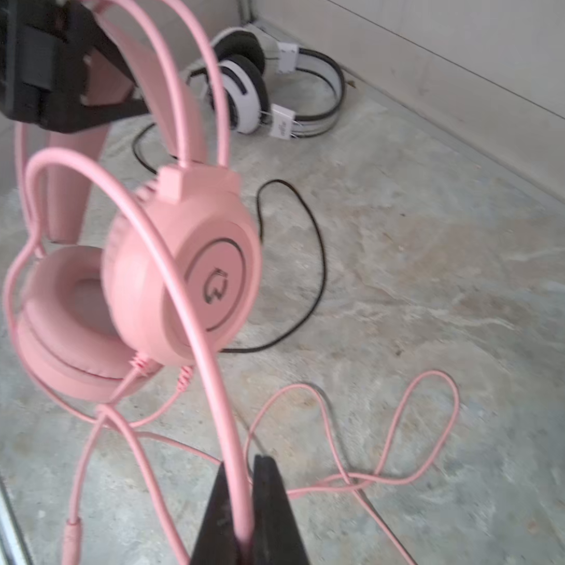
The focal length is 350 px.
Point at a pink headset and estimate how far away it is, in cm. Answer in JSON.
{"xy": [174, 223], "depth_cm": 17.2}
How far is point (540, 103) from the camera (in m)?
0.424
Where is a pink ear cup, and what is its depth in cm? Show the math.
Position in the image: (74, 348)
Opposite edges: (48, 255), (93, 401)
Span in the image = √((93 - 48)² + (401 - 255)²) = 153 px
True span ≈ 9.3 cm
Depth = focal length × true span / span in the image = 350 × 9.3 / 153 = 21.3 cm
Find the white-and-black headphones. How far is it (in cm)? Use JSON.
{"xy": [240, 52], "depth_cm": 53.1}
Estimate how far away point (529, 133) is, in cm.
45.2
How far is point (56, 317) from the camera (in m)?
0.206
